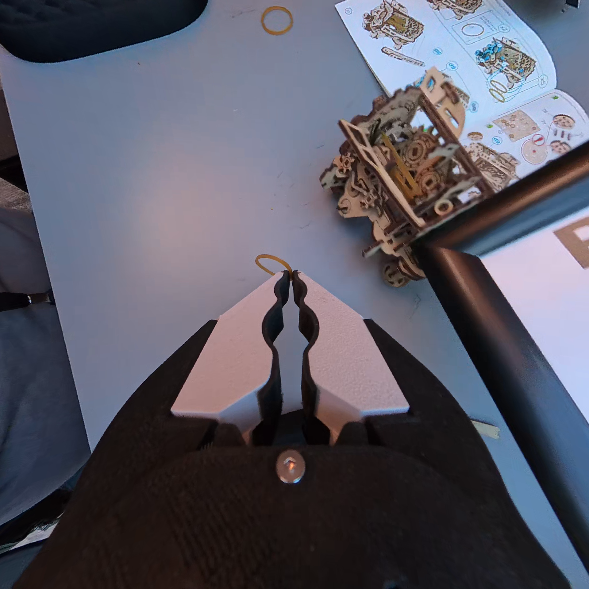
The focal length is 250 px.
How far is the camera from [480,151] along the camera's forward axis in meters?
0.205

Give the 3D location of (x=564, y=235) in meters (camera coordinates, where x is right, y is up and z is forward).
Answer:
(0.114, 0.025, 0.104)

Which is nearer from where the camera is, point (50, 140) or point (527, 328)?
point (527, 328)

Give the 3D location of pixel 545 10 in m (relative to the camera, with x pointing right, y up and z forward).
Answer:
(0.229, 0.258, 0.225)

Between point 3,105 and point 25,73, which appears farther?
point 3,105

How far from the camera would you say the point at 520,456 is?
0.184 metres

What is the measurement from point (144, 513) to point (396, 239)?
16.2cm

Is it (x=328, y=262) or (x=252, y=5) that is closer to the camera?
(x=328, y=262)

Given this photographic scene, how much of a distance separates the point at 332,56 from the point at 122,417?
0.971ft

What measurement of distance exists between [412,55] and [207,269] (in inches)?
10.10

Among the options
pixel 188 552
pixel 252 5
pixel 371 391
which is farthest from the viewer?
pixel 252 5

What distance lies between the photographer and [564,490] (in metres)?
0.094

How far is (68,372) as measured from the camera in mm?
232

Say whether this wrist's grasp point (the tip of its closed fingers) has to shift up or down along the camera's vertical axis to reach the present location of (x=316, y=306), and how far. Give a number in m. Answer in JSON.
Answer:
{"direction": "down", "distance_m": 0.018}

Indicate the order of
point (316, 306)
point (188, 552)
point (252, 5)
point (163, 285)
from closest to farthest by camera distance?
point (188, 552) → point (316, 306) → point (163, 285) → point (252, 5)

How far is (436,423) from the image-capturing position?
0.062 meters

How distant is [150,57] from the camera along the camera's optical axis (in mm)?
213

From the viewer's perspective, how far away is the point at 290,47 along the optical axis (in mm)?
217

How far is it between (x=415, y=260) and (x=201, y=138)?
195mm

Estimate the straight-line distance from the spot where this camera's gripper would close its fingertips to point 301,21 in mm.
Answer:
240

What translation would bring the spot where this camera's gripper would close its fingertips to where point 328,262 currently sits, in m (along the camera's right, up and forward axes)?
(0.029, 0.013, 0.044)

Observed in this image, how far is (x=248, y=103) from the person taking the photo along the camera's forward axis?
0.211 meters

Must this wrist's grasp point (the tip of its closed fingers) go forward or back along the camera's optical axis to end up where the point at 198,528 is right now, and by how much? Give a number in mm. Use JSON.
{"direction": "back", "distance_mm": 111}

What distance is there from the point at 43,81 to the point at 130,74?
7.2 centimetres

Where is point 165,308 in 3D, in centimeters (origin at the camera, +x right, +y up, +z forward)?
(-9.9, -1.1, 19.1)

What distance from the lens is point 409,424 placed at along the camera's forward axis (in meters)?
0.062

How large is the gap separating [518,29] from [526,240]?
25.7cm
